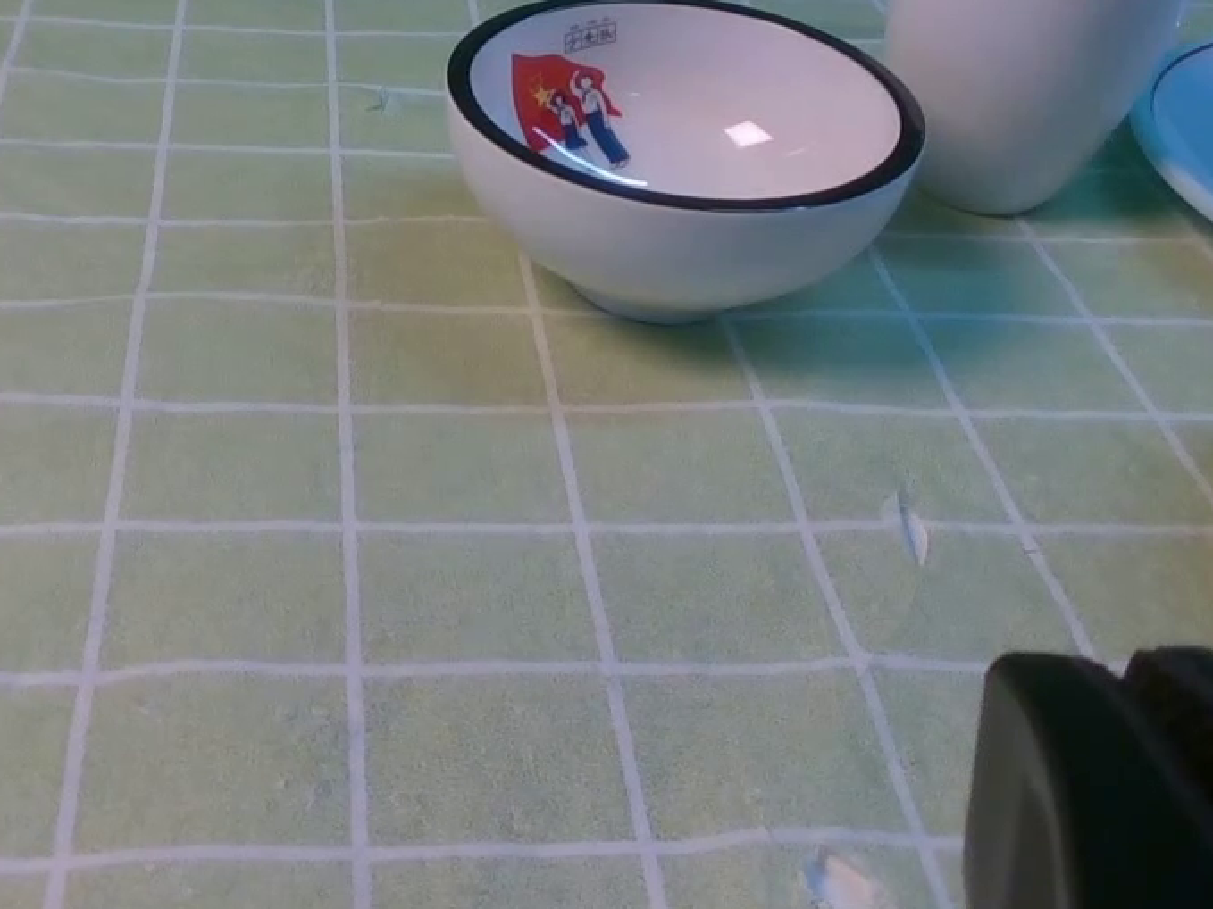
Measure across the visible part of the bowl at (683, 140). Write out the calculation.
Actual size ≈ 10.3 cm
Opposite edges: (458, 158), (919, 158)
Size in pixels = 919 - 458 = 461 px
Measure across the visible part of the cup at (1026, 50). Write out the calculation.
Actual size ≈ 6.7 cm
Opposite edges: (887, 31), (1154, 69)
Size in pixels = sqrt((1154 - 887)^2 + (69 - 31)^2) = 270 px
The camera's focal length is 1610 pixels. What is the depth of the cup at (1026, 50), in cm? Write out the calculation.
Depth = focal length * actual size / size in pixels = 1610 * 6.7 / 270 = 40.0 cm
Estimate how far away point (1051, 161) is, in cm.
43.2
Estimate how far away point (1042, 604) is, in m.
0.32
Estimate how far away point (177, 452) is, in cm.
33.5
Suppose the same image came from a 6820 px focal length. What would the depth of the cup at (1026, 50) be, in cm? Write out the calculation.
Depth = focal length * actual size / size in pixels = 6820 * 6.7 / 270 = 169.2 cm
